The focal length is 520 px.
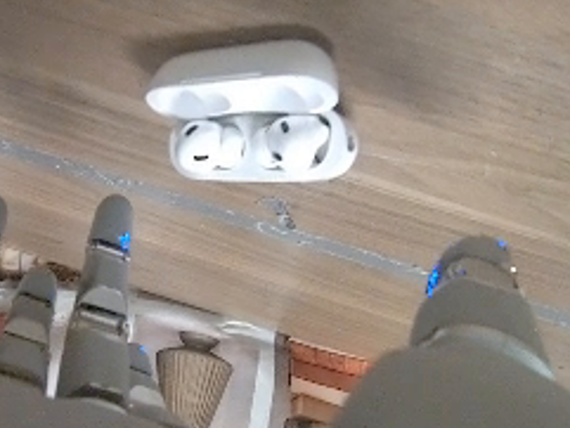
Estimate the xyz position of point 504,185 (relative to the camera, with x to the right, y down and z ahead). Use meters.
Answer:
(0.073, -0.008, 0.213)

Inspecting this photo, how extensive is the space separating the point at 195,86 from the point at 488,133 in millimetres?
92

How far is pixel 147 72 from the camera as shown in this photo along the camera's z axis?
0.181 metres

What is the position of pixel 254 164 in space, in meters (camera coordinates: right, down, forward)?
(-0.011, -0.014, 0.172)

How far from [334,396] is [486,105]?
0.429 metres

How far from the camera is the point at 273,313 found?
1.557ft

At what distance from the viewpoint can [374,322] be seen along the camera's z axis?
42.4 cm

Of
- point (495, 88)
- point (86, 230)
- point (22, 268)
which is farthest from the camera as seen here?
point (22, 268)

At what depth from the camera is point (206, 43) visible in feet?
0.544

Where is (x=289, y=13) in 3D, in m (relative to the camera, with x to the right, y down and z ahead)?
(-0.001, -0.049, 0.151)

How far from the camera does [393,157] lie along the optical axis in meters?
0.207

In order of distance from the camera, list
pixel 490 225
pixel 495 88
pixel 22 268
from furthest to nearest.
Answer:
1. pixel 22 268
2. pixel 490 225
3. pixel 495 88

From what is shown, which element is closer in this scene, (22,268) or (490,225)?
(490,225)

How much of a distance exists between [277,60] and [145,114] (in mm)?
76

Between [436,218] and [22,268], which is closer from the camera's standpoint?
[436,218]

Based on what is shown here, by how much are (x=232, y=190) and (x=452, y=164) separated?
9.5cm

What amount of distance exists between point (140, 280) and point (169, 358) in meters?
0.088

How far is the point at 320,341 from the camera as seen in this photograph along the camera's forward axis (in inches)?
21.30

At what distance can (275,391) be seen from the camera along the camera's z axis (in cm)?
53.2

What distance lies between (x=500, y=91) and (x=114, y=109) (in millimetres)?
130

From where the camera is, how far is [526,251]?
26.2 centimetres

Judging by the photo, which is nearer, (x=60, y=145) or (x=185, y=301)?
(x=60, y=145)

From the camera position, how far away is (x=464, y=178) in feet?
0.698
